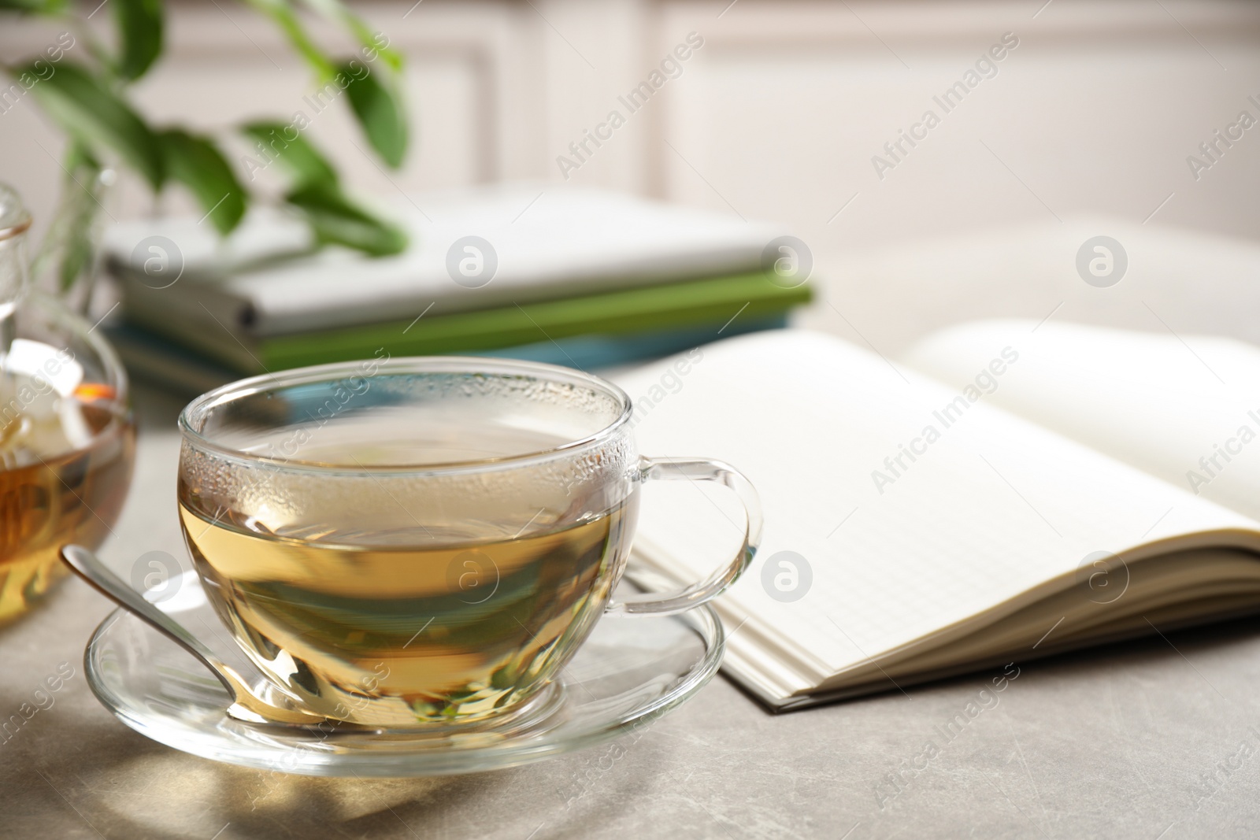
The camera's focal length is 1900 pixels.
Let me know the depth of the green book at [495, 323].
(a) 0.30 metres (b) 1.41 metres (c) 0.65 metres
c
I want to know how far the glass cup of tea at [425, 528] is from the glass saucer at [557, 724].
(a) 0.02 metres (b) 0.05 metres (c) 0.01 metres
b
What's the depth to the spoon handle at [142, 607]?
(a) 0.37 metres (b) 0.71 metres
a
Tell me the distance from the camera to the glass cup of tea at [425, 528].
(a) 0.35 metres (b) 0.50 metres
a
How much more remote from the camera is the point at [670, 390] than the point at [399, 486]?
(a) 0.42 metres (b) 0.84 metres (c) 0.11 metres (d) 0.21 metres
d
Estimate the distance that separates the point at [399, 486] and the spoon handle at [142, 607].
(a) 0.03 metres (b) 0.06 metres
b
